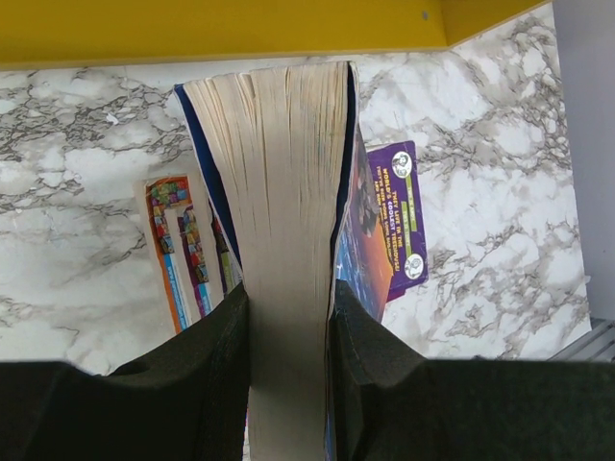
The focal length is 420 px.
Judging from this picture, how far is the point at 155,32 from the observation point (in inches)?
12.60

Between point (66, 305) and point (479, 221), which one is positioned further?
point (479, 221)

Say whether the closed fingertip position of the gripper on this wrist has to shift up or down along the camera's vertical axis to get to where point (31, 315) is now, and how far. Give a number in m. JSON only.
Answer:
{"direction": "down", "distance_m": 0.038}

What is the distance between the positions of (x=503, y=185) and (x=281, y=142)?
0.520 meters

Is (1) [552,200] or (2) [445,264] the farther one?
(1) [552,200]

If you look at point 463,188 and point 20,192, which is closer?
point 20,192

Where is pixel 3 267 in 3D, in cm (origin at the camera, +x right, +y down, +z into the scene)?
(-20.5, 2.5, 27.9)

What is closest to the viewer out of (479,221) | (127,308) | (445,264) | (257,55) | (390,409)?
(390,409)

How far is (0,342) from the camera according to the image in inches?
10.94

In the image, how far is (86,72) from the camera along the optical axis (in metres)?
0.306

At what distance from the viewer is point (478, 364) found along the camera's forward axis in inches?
1.34

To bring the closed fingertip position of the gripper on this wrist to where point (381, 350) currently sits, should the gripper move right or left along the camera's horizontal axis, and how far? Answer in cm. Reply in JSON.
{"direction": "right", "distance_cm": 2.0}

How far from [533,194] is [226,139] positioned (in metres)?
0.592

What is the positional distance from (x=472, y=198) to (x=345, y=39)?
0.831 feet

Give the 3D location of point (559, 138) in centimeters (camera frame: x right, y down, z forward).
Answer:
(38.7, -14.1, 63.1)

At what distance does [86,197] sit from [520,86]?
0.565 metres

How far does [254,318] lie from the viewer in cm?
12.1

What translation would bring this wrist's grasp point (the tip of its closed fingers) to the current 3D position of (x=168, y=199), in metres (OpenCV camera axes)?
(-0.097, -0.043, 0.160)

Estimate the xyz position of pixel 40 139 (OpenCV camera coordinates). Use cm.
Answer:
(-18.6, -6.3, 29.1)

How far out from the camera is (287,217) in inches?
4.64

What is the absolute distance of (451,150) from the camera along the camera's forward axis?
1.656 ft

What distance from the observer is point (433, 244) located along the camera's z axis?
488 millimetres

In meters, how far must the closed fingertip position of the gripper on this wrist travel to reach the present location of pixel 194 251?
0.162

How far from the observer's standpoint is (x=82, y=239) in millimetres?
303

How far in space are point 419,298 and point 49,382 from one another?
47.2 centimetres

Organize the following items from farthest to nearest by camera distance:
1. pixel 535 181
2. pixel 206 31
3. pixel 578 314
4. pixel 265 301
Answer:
pixel 578 314, pixel 535 181, pixel 206 31, pixel 265 301

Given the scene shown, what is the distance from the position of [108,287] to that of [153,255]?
4.1 centimetres
